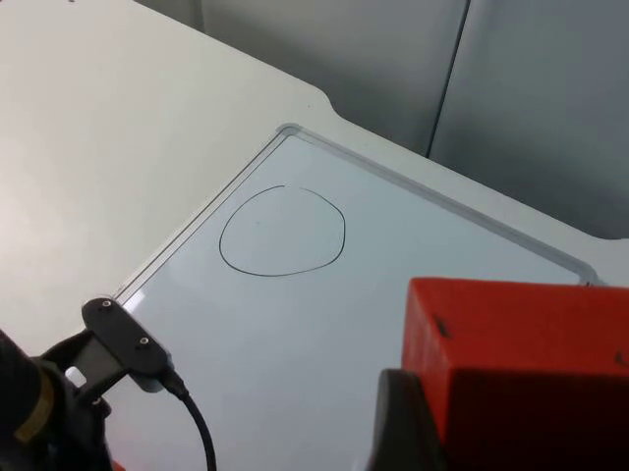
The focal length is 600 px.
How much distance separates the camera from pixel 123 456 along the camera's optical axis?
0.500 meters

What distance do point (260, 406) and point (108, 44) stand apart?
566 mm

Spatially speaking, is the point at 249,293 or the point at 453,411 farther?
the point at 249,293

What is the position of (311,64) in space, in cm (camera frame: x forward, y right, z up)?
(83.8, -0.3, 26.3)

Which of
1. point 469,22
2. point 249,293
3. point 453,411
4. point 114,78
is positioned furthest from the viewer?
point 114,78

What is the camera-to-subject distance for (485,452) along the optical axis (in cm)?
9.4

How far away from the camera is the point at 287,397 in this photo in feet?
1.749

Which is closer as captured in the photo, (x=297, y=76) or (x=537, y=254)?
(x=537, y=254)

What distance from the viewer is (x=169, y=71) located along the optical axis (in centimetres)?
79.9

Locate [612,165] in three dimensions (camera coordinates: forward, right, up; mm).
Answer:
(662, 328, 96)

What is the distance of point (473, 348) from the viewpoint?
0.094 m

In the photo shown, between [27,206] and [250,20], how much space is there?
408 millimetres

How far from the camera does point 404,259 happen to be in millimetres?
625

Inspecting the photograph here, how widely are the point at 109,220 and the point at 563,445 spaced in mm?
616

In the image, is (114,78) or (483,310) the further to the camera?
(114,78)

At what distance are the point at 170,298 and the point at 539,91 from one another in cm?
44.7

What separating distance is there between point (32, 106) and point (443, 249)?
0.528m

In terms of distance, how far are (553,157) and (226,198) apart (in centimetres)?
38.0

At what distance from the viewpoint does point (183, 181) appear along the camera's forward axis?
27.05 inches

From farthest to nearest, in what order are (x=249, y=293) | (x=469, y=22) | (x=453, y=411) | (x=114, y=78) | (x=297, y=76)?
(x=297, y=76)
(x=114, y=78)
(x=469, y=22)
(x=249, y=293)
(x=453, y=411)

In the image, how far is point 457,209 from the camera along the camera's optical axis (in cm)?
66.9

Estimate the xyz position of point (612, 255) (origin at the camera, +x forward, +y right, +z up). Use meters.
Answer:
(0.652, 0.322, -0.003)

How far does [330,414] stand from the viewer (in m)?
0.526
